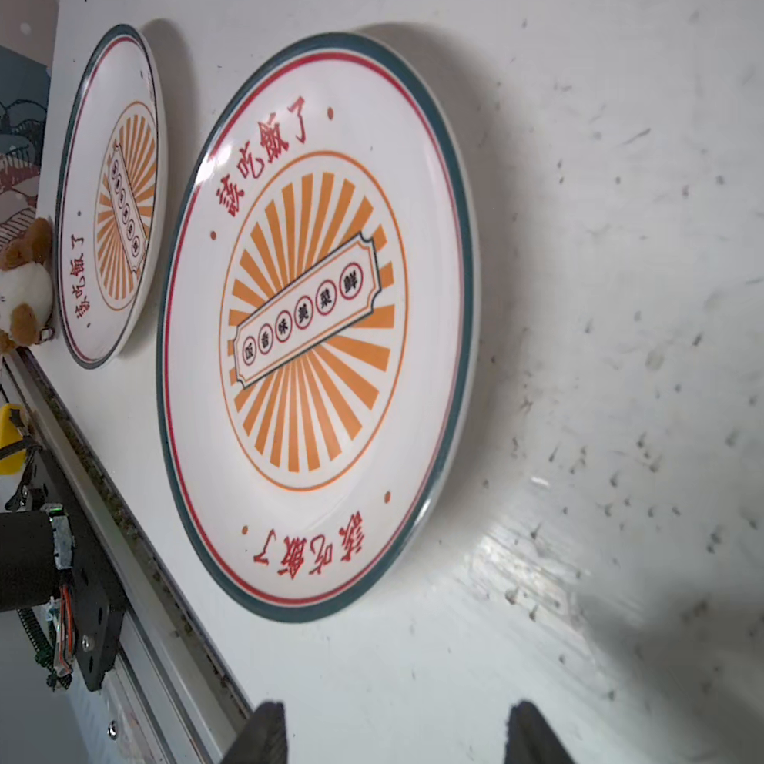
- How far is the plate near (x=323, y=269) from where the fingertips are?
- about 5.4 inches
